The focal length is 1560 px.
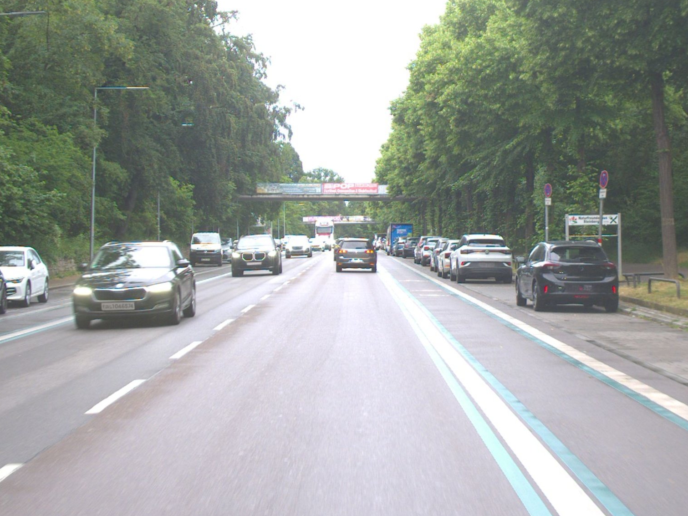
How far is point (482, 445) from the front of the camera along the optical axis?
11533 millimetres

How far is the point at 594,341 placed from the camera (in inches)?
914

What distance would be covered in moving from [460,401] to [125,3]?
62891mm

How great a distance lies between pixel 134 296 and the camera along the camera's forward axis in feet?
88.0

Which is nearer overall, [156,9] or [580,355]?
[580,355]

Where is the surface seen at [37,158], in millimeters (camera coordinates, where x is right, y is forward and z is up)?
(-11001, 56102, 3544)

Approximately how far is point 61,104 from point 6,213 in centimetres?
1577

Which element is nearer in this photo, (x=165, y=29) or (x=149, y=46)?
(x=149, y=46)

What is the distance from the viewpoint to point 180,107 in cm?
7479

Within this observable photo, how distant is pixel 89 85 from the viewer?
68420 millimetres

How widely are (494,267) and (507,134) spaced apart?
12.4m

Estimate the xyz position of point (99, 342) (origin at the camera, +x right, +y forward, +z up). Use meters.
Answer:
(-3.61, 23.03, -1.24)

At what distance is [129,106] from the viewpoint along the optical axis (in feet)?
254

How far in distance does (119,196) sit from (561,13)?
48328 mm

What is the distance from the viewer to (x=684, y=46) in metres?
33.3

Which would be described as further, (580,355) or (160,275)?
(160,275)

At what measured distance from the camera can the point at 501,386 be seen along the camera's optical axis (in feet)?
52.6

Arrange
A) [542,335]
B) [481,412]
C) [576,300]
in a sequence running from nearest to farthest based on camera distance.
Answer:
1. [481,412]
2. [542,335]
3. [576,300]

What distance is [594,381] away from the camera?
55.2 feet

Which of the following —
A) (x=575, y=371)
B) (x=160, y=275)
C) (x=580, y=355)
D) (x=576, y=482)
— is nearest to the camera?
(x=576, y=482)

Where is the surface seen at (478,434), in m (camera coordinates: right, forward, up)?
(1.06, 12.26, -1.38)

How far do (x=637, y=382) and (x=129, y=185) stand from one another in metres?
60.7

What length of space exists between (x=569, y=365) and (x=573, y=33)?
16.6 meters
